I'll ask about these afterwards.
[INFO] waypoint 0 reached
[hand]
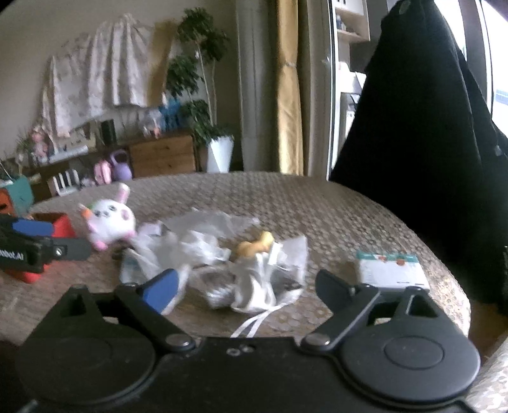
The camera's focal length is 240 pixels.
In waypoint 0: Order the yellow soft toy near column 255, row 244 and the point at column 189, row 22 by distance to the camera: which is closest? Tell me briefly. The yellow soft toy near column 255, row 244 is closer.
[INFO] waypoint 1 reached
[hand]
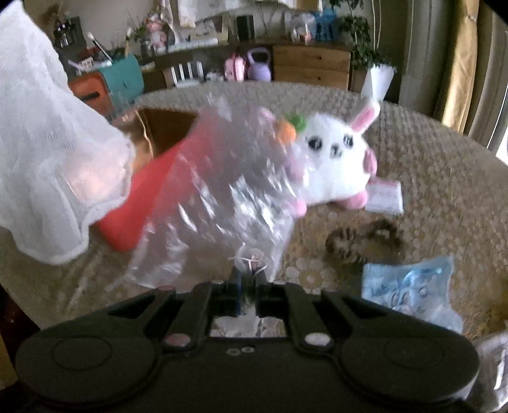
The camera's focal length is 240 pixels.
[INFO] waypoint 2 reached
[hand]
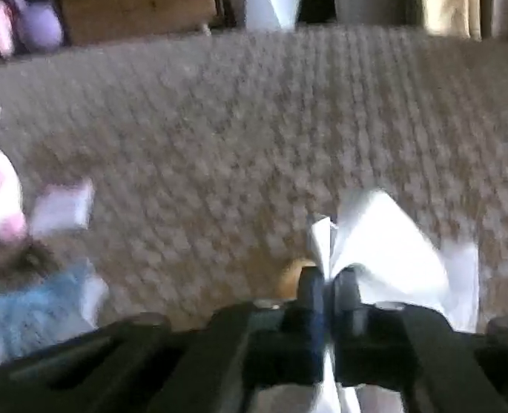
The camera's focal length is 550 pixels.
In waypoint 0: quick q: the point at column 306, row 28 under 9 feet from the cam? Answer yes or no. Yes
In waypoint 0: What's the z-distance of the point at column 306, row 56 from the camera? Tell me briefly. The depth is 4.4 feet.
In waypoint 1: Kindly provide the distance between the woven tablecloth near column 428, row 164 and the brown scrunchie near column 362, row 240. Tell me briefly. The distance is about 0.7 feet.
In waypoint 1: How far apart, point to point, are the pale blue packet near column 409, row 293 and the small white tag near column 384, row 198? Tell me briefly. roughly 0.4 feet
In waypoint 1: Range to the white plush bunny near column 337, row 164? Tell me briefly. About 0.6 feet from the camera.
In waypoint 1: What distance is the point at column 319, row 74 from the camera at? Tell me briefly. Maybe 4.2 feet.
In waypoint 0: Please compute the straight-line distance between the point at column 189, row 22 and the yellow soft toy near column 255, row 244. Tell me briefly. Around 5.9 feet.
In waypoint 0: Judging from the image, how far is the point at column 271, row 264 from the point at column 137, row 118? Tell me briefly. 6.7 feet or so.
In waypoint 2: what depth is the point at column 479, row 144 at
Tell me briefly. The point at column 479, row 144 sits about 1.4 feet away.
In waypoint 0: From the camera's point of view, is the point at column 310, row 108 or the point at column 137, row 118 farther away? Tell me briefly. The farther one is the point at column 137, row 118.
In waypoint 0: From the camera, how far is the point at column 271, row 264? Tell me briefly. It's roughly 1.0 feet from the lens.
